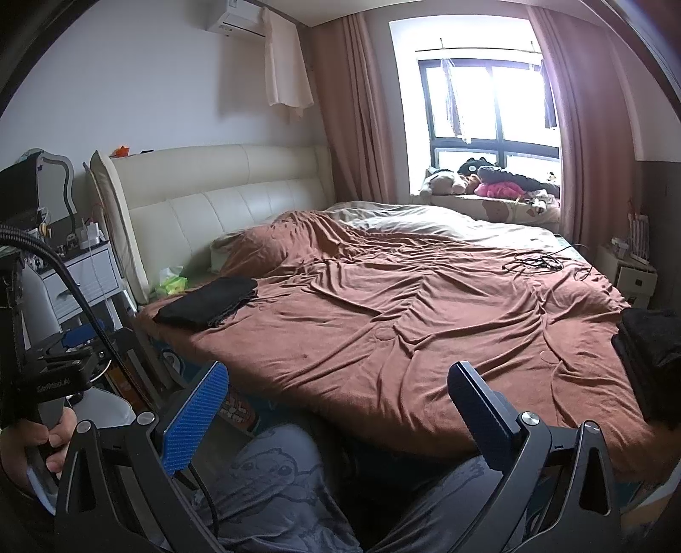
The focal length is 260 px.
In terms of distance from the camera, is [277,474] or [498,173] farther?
[498,173]

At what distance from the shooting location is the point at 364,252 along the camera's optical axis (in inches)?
46.04

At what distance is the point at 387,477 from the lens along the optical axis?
38.9 cm

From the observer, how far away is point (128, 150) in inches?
33.39

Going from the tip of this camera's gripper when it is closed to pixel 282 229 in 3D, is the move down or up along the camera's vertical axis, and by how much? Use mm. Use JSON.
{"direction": "up", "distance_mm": 302}

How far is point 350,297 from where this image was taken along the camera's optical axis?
0.78 meters

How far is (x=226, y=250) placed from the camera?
1087 mm

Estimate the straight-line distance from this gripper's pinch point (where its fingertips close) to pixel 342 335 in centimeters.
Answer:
46.6

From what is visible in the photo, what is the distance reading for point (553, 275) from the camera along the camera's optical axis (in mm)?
721

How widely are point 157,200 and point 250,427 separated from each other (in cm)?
102.9

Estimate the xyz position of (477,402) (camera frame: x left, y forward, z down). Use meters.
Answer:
(-0.055, 0.090, 0.045)

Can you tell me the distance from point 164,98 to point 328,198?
145.2cm

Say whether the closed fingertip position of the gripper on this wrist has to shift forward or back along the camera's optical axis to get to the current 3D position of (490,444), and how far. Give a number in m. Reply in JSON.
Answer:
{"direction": "back", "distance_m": 0.052}

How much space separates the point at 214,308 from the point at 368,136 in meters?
1.71

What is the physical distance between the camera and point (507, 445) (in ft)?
0.22

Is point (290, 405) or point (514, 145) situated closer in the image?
point (290, 405)

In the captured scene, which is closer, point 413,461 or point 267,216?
point 413,461

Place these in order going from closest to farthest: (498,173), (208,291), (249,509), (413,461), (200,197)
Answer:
(249,509) < (413,461) < (208,291) < (200,197) < (498,173)

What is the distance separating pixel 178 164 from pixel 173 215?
0.864 ft

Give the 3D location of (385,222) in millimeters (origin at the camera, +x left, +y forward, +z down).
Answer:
(-251, 1407, -358)

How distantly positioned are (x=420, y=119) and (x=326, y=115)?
878 mm

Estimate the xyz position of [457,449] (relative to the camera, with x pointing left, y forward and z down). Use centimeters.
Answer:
(-16.8, 30.6, 22.6)

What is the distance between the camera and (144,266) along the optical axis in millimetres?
908

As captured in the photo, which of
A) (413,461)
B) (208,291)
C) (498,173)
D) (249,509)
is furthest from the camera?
(498,173)

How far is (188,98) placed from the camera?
1.09 meters

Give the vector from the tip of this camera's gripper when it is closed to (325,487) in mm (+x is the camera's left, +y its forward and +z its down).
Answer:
(19, 161, 229)

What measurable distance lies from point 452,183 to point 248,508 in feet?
6.66
